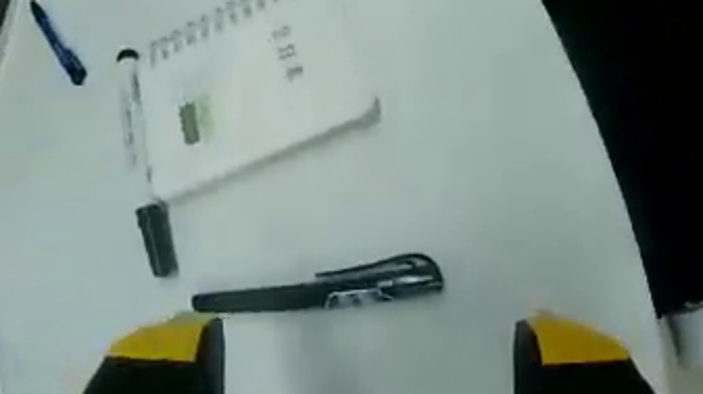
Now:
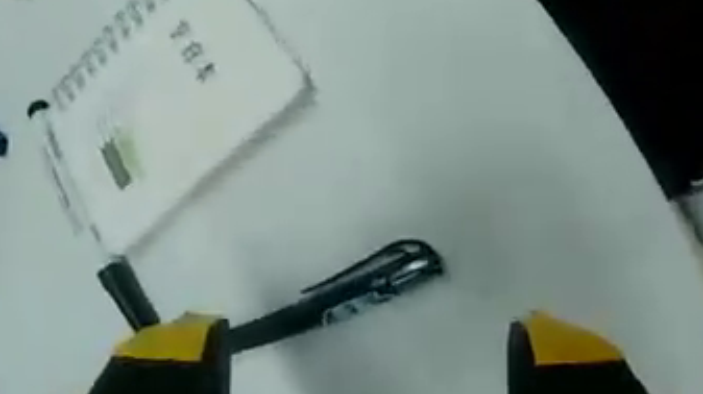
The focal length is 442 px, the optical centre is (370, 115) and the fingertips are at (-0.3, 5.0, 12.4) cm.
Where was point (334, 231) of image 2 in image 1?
[361, 232]
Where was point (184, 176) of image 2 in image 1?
[247, 150]
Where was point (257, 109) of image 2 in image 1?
[327, 116]
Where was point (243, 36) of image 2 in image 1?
[334, 54]
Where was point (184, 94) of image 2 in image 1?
[268, 85]
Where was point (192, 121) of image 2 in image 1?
[269, 109]
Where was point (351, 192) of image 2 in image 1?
[385, 205]
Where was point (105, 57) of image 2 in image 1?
[207, 33]
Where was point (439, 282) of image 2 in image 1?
[437, 297]
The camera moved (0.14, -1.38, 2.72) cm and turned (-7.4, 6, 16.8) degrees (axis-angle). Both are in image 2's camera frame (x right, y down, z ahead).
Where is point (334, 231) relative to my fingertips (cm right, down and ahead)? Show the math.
Match in image 1: (361, 232)
Lens distortion: small
Without the rotation = (361, 232) rotated by (7.4, -6, -16.8) degrees = (341, 178)
Parallax in y = 178 - 231 = -53 px
Pixels from centre = 178 - 115 = 63 px
Depth = (focal length * move down - pixels from centre * move ahead) / parallax = (442 * (-1.38) - 63 * 2.72) / (-53) = (-609.96 - 171.36) / (-53) = -781.32 / (-53) = 14.7 cm
Right of the camera = (x - centre x) * depth / focal length = (334 - 370) * 14.7 / 442 = -1.2 cm
Down from the camera = (y - centre y) * depth / focal length = (231 - 115) * 14.7 / 442 = 3.9 cm
From the fingertips = (right, down, depth) - fingertips = (-1.2, 3.9, 14.7) - (-0.3, 5.0, 12.4) = (-0.9, -1.1, 2.3) cm
Between the fingers? no
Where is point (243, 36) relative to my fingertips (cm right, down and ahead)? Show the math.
Match in image 1: (334, 54)
Lens distortion: too large to triangulate
Depth ~ 16.0 cm
Right of the camera ~ -4.8 cm
Down from the camera ~ -3.0 cm
From the fingertips = (right, down, depth) - fingertips = (-4.8, -3.0, 16.0) - (-0.3, 5.0, 12.4) = (-4.5, -8.0, 3.6) cm
Between the fingers? no
